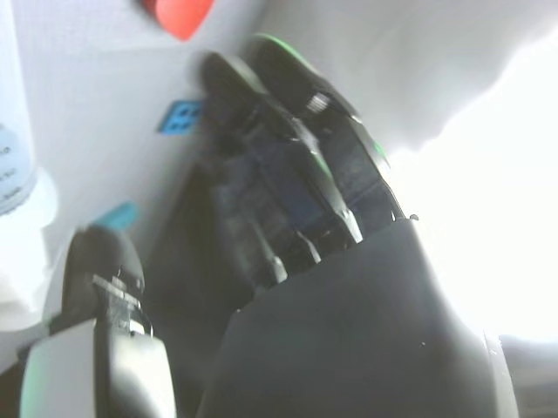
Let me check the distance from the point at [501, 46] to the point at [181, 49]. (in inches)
The distance separating the point at [501, 46] and the point at [181, 49] is roughly 13.6 in.

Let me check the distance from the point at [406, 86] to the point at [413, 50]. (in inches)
The distance separating the point at [406, 86] and the point at [413, 50] is roughly 1.6 in.

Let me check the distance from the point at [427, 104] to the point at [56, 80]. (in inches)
The distance separating the point at [427, 104] and the point at [56, 80] is roughly 15.0 in.

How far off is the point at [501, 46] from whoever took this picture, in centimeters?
The range from the camera to the point at [501, 46] is 31.6 cm.

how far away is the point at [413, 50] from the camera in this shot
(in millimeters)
From the lens, the point at [413, 50] is about 336 mm away.

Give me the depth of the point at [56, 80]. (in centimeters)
The distance between the lens and the point at [56, 80] is 17.0 cm.

